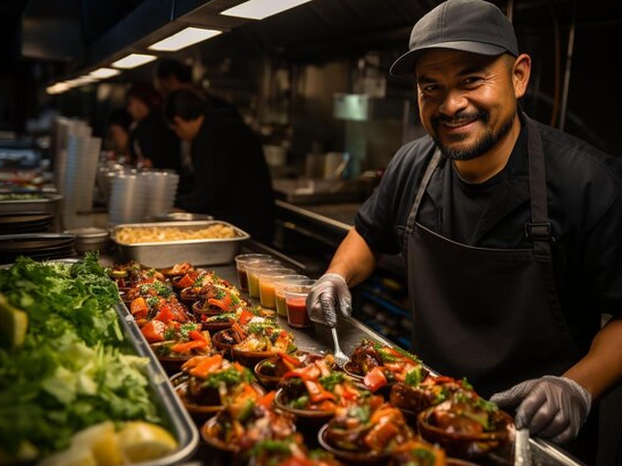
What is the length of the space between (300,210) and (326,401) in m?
4.54

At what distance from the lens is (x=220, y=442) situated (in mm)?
1424

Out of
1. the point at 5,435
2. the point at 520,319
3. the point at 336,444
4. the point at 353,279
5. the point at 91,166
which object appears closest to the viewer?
the point at 5,435

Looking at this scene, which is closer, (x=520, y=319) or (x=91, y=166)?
(x=520, y=319)

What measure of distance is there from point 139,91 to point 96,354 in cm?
716

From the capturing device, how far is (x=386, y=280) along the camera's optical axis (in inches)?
208

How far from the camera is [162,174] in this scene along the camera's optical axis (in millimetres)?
4438

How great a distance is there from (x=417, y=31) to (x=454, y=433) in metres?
1.48

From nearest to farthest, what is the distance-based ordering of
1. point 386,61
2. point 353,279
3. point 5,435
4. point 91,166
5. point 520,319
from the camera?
point 5,435 < point 520,319 < point 353,279 < point 91,166 < point 386,61

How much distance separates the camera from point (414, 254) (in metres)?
2.55

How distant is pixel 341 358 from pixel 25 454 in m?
1.21

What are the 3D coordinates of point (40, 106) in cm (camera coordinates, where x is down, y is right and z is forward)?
(-407, -869, 1953)

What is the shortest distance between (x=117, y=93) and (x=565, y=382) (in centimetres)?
1264

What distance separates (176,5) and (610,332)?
2204 millimetres

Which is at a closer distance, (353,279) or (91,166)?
(353,279)

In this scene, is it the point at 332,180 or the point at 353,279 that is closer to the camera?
the point at 353,279

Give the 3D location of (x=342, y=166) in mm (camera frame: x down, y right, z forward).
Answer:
(-799, 383, 7212)

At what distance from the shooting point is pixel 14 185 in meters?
5.23

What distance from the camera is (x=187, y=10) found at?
8.28 feet

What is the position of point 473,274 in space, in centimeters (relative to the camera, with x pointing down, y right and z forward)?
(16, 62, 227)

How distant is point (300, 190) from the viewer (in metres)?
6.60

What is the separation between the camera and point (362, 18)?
609 cm

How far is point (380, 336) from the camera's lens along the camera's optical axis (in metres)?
2.40
